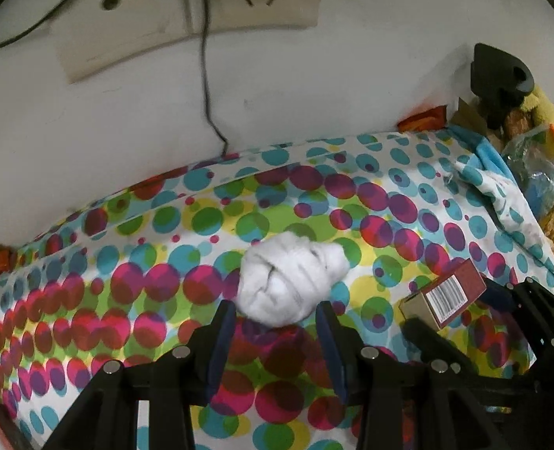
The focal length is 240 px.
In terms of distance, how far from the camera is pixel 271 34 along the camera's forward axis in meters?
0.127

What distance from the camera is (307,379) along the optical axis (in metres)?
0.120

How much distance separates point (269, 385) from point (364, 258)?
0.107m

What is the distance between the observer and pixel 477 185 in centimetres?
17.6

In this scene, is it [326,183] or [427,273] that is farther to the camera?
[326,183]

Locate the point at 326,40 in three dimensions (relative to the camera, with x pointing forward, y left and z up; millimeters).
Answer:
(140, -37, 140)

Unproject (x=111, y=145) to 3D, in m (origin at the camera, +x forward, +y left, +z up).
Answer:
(0.147, 0.127, 0.064)

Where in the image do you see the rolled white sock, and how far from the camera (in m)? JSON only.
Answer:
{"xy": [291, 281], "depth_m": 0.121}

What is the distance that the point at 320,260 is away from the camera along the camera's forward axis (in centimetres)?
13.0

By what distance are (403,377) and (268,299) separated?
0.240ft

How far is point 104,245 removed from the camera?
159 mm

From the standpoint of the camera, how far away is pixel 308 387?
11.8cm

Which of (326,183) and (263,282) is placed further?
(326,183)

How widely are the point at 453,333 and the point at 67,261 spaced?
321 mm

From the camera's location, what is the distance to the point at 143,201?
0.179 metres

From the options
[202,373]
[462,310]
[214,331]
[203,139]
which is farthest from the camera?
[203,139]

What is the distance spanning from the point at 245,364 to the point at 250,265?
60 mm

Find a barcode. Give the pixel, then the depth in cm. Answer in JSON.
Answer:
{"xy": [448, 293], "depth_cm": 11.9}

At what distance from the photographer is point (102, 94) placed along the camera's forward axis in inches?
4.43
